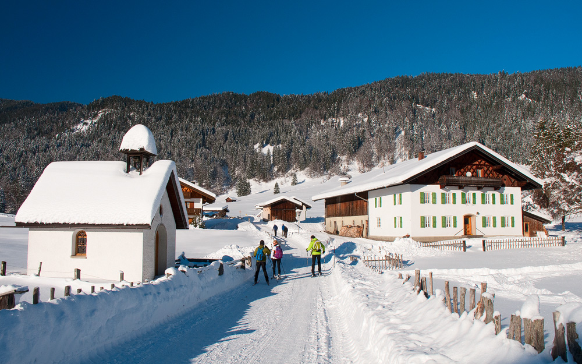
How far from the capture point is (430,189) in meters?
32.2

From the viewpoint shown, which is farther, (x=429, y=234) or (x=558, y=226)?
(x=558, y=226)

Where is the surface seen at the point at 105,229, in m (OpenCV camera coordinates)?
(-6.94, 1.76, 13.94)

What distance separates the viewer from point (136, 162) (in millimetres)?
17641

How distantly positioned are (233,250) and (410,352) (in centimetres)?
1966

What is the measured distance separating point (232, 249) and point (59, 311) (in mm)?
18723

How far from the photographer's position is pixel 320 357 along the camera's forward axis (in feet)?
20.6

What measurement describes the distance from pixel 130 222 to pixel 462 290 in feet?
36.6

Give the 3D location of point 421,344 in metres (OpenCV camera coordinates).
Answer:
(1.86, 2.33, 5.34)

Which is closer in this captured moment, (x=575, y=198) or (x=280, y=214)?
(x=575, y=198)

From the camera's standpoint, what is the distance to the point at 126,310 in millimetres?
7148

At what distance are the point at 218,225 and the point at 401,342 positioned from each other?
4907 cm

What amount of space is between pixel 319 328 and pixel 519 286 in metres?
9.84

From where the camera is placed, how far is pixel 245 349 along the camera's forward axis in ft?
21.6

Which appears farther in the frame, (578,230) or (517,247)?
(578,230)

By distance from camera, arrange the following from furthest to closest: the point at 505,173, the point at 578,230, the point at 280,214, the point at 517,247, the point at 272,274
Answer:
1. the point at 280,214
2. the point at 578,230
3. the point at 505,173
4. the point at 517,247
5. the point at 272,274

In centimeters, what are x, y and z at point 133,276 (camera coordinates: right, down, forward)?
(-577, 346, 1366)

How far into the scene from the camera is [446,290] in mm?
6789

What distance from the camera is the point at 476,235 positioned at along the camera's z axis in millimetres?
32750

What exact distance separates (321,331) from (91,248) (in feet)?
33.5

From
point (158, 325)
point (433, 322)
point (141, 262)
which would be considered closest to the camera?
point (433, 322)

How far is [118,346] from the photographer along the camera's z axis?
6562mm

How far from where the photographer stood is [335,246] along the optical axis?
2939cm
